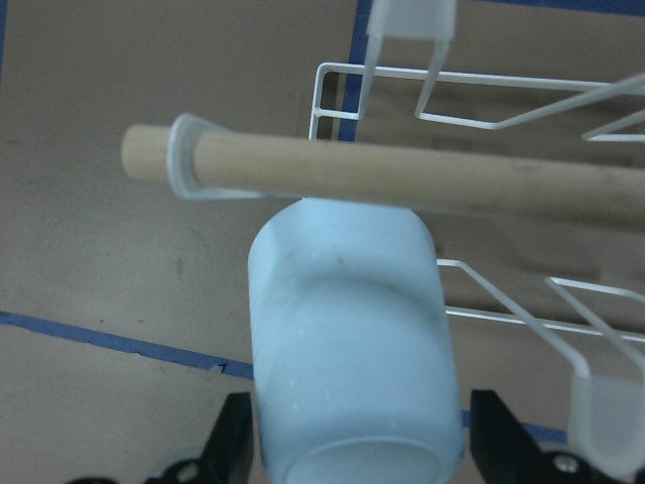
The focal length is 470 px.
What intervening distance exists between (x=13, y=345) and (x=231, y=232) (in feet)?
0.584

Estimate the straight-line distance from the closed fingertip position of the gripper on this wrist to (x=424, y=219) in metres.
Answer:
0.138

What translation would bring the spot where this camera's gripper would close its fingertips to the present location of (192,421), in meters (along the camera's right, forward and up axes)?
(-0.097, 0.145, -0.059)

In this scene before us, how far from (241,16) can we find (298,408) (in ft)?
0.790

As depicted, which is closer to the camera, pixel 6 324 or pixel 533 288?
pixel 533 288

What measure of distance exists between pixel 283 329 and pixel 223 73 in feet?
0.653

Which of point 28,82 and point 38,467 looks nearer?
point 28,82

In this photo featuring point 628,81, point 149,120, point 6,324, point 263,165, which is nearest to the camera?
point 263,165

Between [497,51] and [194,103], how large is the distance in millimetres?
178

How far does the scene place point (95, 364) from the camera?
0.313 m

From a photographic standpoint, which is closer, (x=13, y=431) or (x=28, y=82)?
(x=28, y=82)

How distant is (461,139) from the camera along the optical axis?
26.2 cm

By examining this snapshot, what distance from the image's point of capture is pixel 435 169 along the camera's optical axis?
0.097 m

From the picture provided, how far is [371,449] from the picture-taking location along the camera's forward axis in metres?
0.116

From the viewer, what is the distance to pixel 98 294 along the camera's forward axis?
0.308 m

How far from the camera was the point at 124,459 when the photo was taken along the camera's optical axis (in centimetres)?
31.5

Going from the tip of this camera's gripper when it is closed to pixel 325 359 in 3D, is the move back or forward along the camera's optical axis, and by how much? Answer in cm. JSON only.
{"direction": "back", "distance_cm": 3.6}

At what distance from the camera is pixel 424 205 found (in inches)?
3.95

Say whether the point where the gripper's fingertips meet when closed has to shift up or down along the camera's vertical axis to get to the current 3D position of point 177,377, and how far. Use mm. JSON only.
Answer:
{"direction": "down", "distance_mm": 30}

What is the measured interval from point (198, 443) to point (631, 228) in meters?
0.288

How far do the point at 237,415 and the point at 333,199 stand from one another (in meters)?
0.072

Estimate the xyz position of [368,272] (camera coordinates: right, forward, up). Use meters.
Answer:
(0.013, 0.142, -0.009)

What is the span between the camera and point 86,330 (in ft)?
1.023

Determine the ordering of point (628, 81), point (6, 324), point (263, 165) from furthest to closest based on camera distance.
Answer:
point (6, 324) → point (628, 81) → point (263, 165)

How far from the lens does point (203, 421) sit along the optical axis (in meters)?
0.304

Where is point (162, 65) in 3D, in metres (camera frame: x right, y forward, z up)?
(-0.100, 0.288, 0.109)

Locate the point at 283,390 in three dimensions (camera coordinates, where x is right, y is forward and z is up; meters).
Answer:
(-0.011, 0.126, -0.040)
